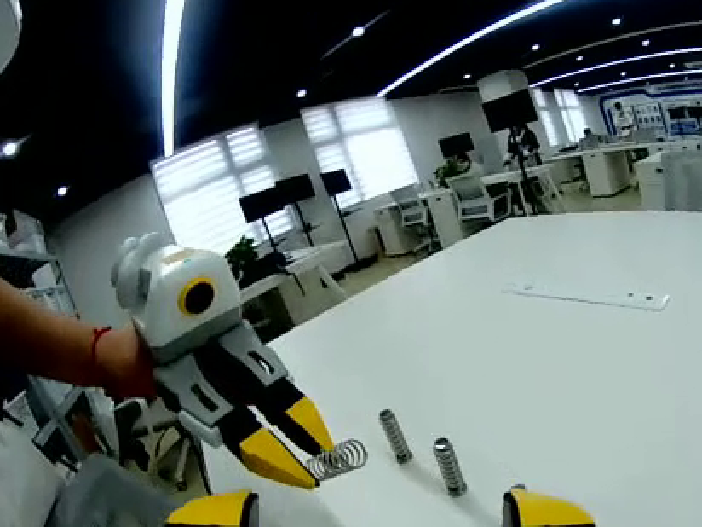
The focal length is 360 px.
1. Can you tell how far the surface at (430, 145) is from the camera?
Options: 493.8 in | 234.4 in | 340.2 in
234.4 in
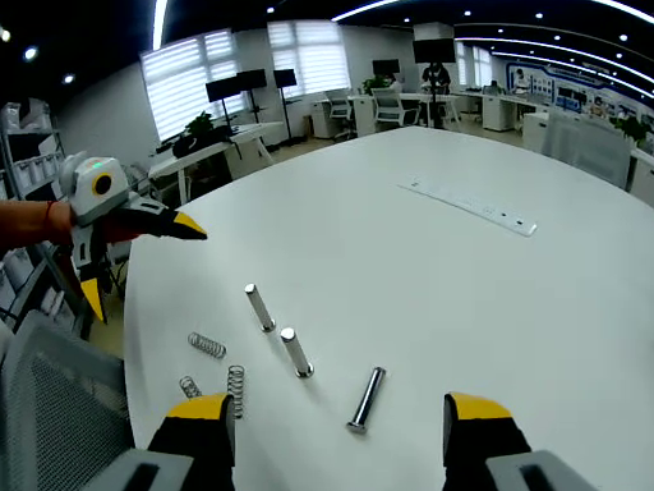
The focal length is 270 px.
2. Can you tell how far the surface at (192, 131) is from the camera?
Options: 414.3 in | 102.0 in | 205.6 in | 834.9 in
102.0 in
